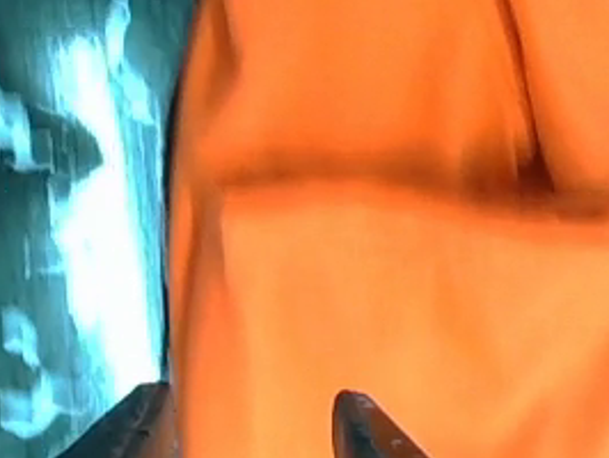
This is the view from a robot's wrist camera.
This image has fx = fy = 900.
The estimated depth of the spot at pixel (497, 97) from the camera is 24.9 cm.
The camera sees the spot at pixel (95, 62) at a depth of 21.4 cm.
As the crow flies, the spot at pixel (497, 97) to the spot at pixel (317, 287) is 7.1 cm.
